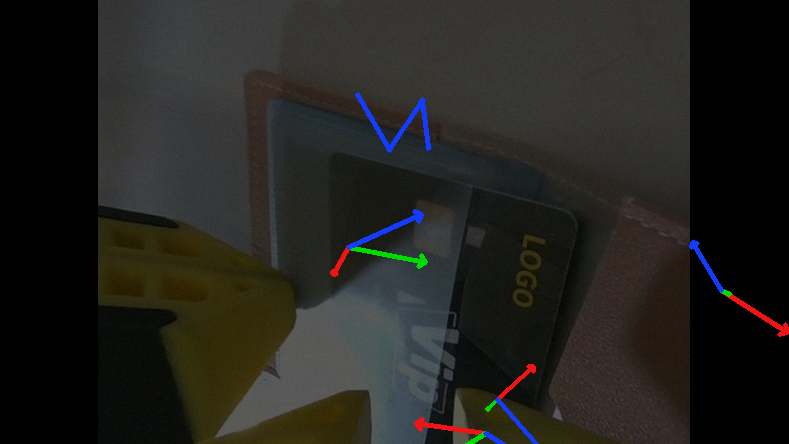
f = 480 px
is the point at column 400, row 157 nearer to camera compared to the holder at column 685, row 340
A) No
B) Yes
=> A) No
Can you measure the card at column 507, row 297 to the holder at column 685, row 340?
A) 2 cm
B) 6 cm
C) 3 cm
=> C) 3 cm
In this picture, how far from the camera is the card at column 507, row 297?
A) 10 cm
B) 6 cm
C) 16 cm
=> A) 10 cm
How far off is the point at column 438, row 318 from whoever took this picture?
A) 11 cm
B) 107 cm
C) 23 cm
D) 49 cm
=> A) 11 cm
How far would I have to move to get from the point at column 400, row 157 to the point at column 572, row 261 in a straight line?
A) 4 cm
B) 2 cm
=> A) 4 cm
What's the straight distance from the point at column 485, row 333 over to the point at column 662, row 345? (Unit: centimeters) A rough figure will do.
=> 3 cm.
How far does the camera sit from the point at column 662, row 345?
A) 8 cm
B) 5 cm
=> A) 8 cm
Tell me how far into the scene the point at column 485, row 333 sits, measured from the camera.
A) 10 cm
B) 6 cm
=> A) 10 cm
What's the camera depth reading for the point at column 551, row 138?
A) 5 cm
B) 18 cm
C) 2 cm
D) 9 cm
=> D) 9 cm
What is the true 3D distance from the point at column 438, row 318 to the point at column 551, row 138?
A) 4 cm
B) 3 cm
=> A) 4 cm
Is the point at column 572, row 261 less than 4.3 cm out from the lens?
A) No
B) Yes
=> A) No
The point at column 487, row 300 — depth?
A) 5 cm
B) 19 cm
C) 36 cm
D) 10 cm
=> D) 10 cm
